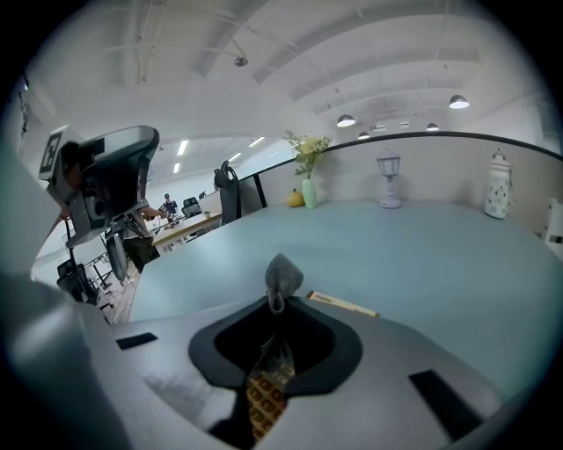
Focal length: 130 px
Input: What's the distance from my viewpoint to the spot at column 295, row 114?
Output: Maybe 129.8 inches.
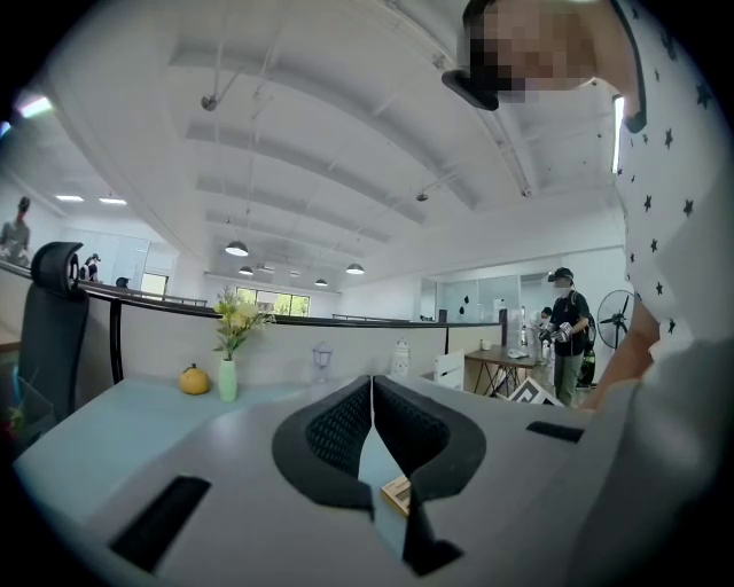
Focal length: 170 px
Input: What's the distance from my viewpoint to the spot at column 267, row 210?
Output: Maybe 151.0 inches.
